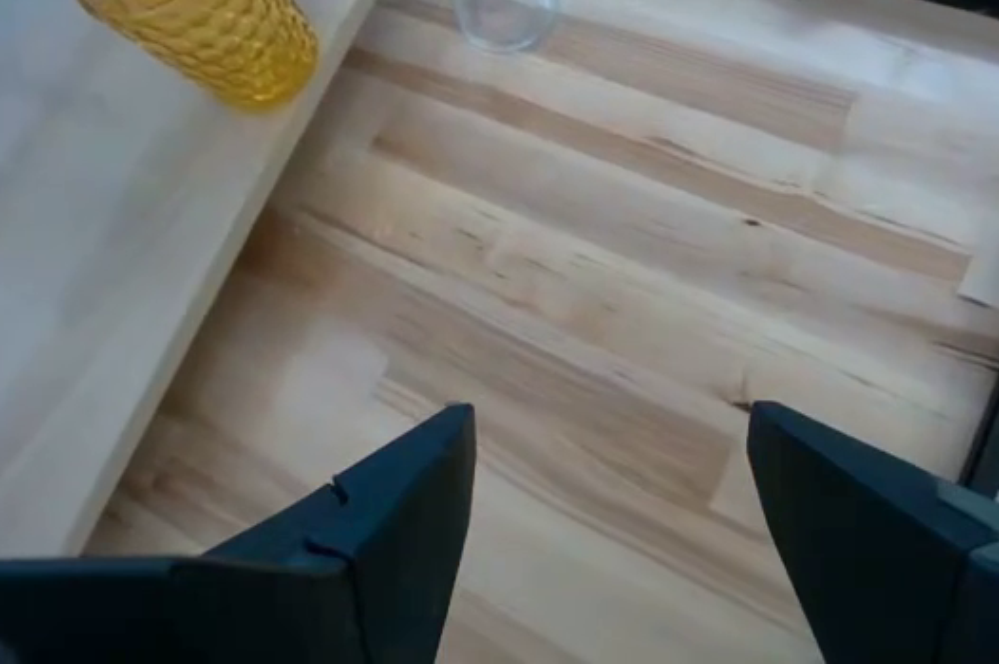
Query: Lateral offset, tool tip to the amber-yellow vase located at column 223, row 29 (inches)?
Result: Left: 6.1 in.
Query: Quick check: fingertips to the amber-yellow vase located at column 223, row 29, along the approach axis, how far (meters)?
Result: Approx. 0.188 m.
